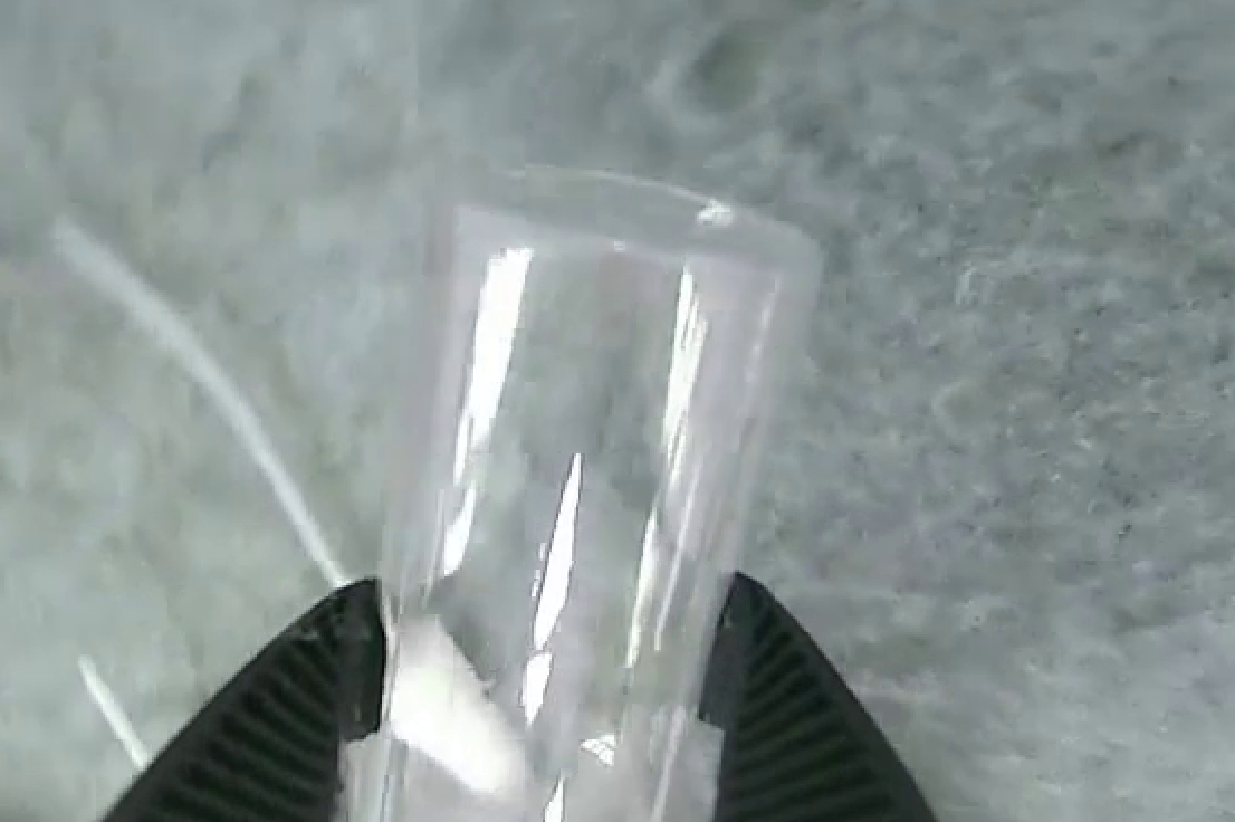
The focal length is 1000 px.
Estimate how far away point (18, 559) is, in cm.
23.1
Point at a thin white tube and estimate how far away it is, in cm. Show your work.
Location: (222, 385)
Edge pixels: (65, 219), (323, 533)
Size in the image = √((323 - 65)² + (533 - 219)²) = 406 px
Physical size ≈ 8.4 cm
Depth = focal length · physical size / size in the image = 1000 · 8.4 / 406 = 20.7 cm
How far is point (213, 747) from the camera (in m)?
0.097
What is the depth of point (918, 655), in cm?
22.3
